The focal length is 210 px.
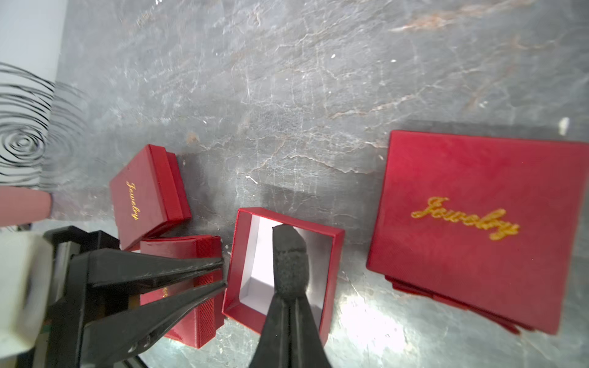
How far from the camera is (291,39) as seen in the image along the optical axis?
0.619ft

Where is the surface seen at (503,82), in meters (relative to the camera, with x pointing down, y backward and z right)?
(-0.056, -0.126, 0.124)

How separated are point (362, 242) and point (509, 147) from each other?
9.5 cm

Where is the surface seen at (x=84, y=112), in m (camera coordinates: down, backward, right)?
(-0.122, -0.366, -0.388)

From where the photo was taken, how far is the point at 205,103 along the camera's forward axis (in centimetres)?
23.2

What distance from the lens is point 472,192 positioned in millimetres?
113

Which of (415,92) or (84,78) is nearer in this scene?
(415,92)

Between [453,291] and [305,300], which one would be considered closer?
[305,300]

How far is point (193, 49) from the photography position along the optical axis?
246 millimetres

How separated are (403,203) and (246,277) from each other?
14.0 cm

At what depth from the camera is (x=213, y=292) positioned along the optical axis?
0.15m

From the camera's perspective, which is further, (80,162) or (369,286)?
(80,162)

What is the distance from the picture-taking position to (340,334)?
0.517 feet

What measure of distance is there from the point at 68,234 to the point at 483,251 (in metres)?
0.24

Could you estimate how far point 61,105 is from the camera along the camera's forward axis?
0.41m

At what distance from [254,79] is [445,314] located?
231mm

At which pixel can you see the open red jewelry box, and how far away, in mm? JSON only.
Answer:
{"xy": [237, 255], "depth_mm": 171}

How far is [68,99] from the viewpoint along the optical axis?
1.314 ft
